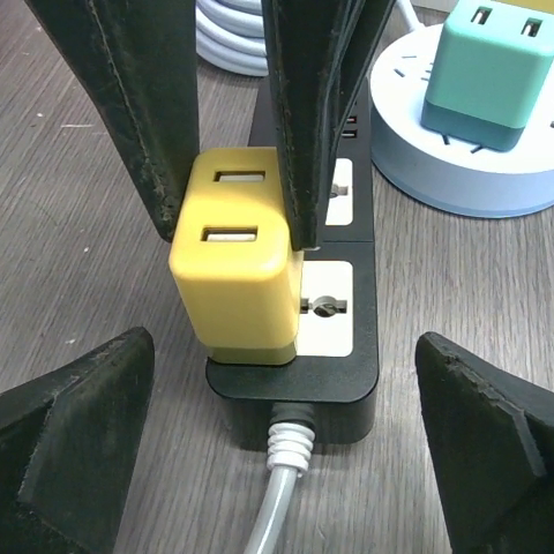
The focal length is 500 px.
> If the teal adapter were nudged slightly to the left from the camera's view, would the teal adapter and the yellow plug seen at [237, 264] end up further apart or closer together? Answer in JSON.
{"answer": "closer together"}
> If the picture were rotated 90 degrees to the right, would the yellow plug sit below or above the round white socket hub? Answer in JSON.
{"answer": "above"}
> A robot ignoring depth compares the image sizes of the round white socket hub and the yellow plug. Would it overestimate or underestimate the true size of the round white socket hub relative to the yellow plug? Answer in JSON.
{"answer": "underestimate"}
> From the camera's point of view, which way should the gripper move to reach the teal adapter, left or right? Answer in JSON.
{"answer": "right"}
